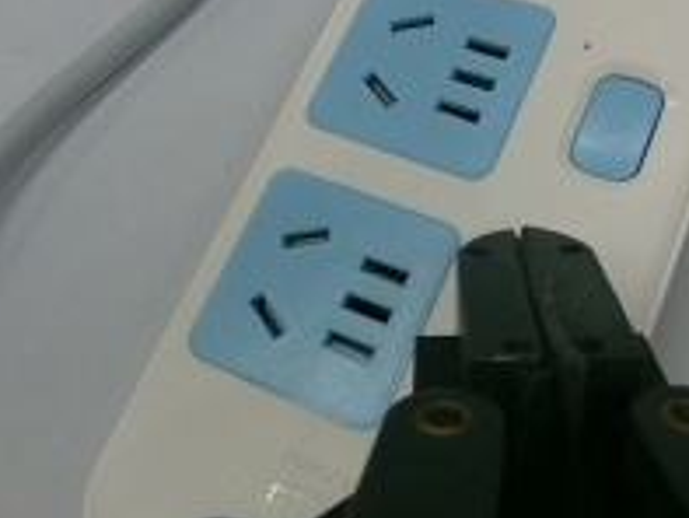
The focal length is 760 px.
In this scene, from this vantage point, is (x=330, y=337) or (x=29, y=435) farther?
(x=29, y=435)

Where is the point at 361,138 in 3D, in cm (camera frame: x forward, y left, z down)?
(12.6, -0.3, -2.0)

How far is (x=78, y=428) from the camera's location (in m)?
0.158

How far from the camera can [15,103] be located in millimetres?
189

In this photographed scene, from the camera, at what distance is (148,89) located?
0.591 ft

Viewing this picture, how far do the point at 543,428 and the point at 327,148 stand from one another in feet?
0.218

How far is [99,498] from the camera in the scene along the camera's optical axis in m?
0.120

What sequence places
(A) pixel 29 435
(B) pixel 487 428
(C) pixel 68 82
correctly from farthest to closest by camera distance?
1. (C) pixel 68 82
2. (A) pixel 29 435
3. (B) pixel 487 428

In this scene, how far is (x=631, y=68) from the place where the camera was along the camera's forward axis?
0.118 metres

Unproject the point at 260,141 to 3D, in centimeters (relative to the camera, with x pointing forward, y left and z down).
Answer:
(16.7, 1.7, -2.5)

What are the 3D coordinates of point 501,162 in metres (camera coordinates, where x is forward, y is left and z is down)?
(0.118, -0.025, -0.015)

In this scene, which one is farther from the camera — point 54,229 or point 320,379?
point 54,229

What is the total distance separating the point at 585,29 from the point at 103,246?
4.26 inches

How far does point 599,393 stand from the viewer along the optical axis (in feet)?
0.238

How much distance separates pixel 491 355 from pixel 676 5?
79mm

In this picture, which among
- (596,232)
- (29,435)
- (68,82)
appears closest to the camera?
(596,232)

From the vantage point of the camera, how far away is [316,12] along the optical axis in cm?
17.5

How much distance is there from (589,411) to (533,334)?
1.0 cm

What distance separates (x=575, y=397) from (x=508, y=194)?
0.162 ft

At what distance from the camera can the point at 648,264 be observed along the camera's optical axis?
10.8 centimetres

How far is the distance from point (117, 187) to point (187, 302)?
58 mm

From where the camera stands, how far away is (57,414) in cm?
16.0

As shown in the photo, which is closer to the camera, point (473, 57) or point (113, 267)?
point (473, 57)
